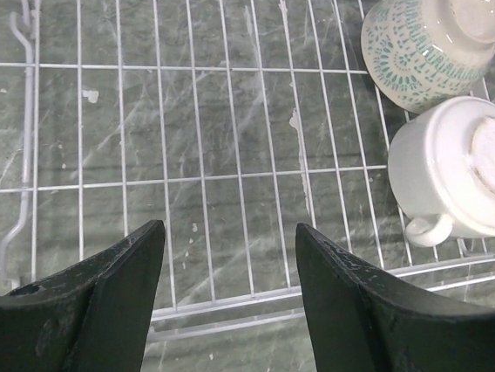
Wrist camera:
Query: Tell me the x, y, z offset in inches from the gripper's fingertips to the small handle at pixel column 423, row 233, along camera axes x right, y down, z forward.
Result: (5.3, 0.6, 3.6)
